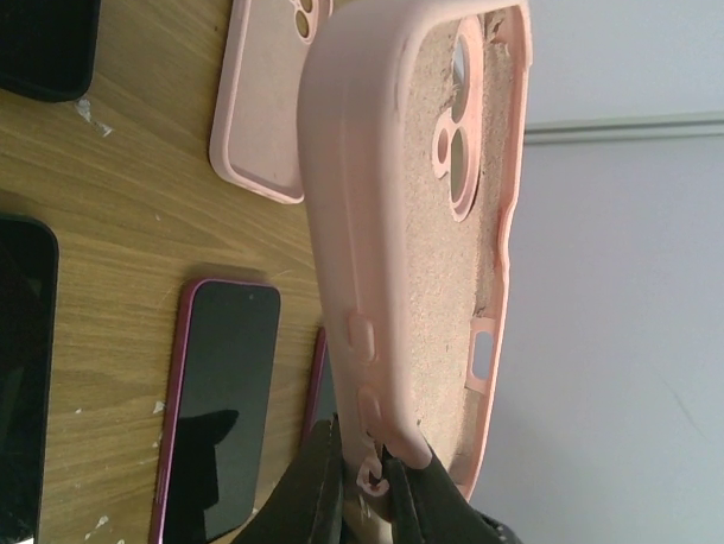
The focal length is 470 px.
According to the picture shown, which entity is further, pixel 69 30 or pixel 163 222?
pixel 163 222

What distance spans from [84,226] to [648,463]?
0.76m

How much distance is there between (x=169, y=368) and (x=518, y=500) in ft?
2.24

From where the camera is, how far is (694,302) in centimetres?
66.0

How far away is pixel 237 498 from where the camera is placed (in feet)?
0.89

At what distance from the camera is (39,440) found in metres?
0.17

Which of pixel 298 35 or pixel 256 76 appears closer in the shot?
pixel 256 76

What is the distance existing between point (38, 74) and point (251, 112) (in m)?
0.11

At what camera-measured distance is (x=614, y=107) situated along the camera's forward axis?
27.46 inches

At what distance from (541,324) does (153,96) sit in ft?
2.23

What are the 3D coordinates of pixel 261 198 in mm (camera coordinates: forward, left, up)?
(282, 60, 44)

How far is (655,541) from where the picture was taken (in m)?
0.64

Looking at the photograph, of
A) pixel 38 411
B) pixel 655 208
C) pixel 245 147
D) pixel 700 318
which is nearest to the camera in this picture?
pixel 38 411

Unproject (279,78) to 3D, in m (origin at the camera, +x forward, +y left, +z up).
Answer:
(0.283, 0.050, 0.117)

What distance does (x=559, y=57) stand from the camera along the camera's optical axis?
59.4cm

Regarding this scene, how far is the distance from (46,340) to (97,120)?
0.294ft

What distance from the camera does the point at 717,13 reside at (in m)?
0.48

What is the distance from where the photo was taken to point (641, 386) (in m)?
0.68

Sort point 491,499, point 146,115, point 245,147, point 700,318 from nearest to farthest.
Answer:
point 146,115 < point 245,147 < point 700,318 < point 491,499

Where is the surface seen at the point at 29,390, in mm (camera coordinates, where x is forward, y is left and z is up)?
(167, 121, -43)

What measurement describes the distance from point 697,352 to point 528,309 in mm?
237

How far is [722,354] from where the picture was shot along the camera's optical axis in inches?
25.08

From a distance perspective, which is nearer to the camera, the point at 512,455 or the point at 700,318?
the point at 700,318
